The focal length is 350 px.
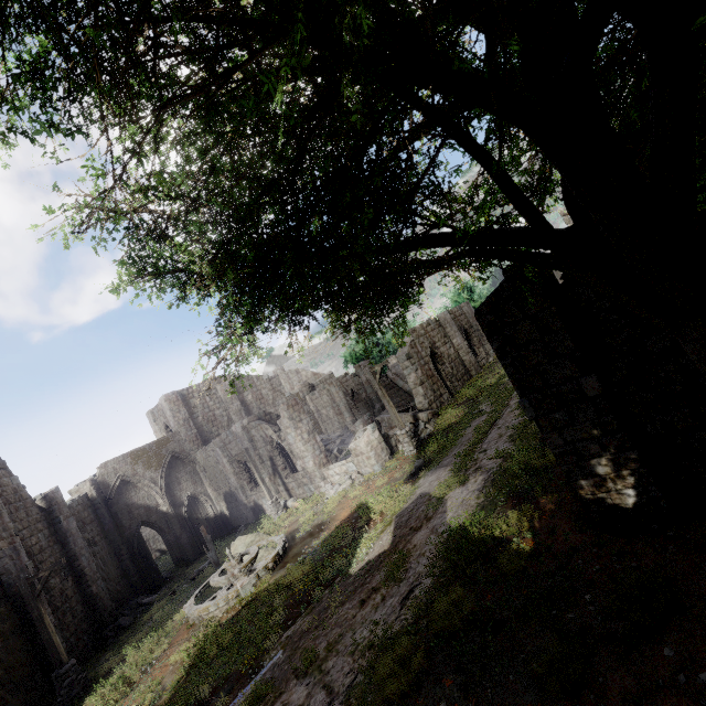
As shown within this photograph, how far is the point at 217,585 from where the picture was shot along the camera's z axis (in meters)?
13.3

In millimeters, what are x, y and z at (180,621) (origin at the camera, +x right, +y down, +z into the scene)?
(-6671, 10380, 13641)

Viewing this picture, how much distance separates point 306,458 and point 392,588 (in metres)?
13.5

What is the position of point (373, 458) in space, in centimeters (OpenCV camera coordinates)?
(102, 528, 1769)

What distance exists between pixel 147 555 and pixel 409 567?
25545 millimetres

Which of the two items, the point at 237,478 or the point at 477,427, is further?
the point at 237,478

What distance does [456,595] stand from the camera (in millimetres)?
6656

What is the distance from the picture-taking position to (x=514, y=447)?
11.6 m

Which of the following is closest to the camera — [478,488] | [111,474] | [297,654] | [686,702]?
[686,702]

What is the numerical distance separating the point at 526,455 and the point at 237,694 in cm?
925

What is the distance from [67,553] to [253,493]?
11.0 meters

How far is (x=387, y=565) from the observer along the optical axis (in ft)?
30.1

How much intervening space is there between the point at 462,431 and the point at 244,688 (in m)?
11.9

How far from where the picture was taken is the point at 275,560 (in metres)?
13.3

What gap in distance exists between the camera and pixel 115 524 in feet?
83.0

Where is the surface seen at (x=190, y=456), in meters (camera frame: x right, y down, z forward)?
(-14.26, 9.04, 30.94)

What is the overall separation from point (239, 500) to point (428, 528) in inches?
877

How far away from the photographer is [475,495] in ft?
32.4

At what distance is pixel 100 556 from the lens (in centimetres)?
2252

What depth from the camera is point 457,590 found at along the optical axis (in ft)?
21.8

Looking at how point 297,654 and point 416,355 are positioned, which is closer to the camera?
point 297,654

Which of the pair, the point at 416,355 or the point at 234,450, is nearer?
the point at 416,355

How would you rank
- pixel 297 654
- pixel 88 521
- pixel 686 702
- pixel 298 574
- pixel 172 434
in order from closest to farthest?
pixel 686 702
pixel 297 654
pixel 298 574
pixel 88 521
pixel 172 434
